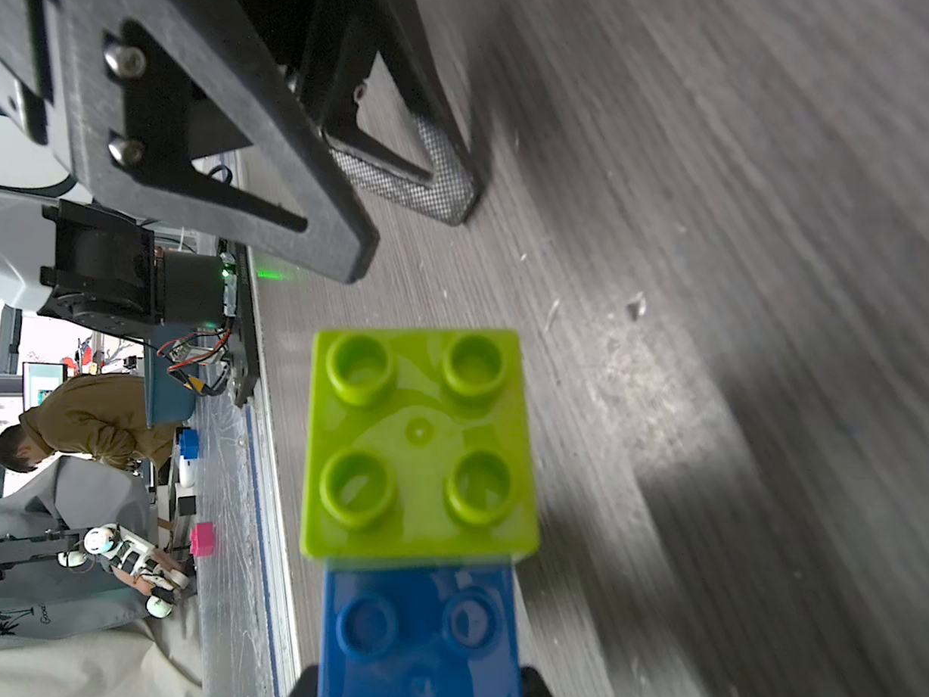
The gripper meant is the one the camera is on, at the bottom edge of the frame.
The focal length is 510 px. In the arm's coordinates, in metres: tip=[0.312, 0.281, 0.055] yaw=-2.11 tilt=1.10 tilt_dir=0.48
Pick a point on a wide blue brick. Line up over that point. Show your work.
Wide blue brick: at (423, 664)
Spot straight below the gripper: (600, 639)
Offset right in the picture ≈ 0.017 m (measured in the arm's xy plane; from this camera angle, the point appears left of the landing spot)
Offset up in the picture ≈ 0.014 m (measured in the arm's xy plane; from this camera angle, the point appears below the landing spot)
Picture right, in the arm's axes = (cos(yaw), sin(yaw)) = (cos(-2.11), sin(-2.11)) = (-0.513, -0.858)
Picture up, in the arm's axes = (-sin(yaw), cos(yaw)) = (0.858, -0.513)
Move = offset right · picture right + offset up · picture up = 0.017 · (-0.513, -0.858) + 0.014 · (0.858, -0.513) = (0.003, -0.022) m
Target = tip + move = (0.312, 0.281) + (0.003, -0.022) = (0.315, 0.259) m
Distance to move = √(0.003² + (-0.022)²) = 0.022 m
Lined up before the move (within 0.02 m)? 0.022 ≥ 0.02, so no
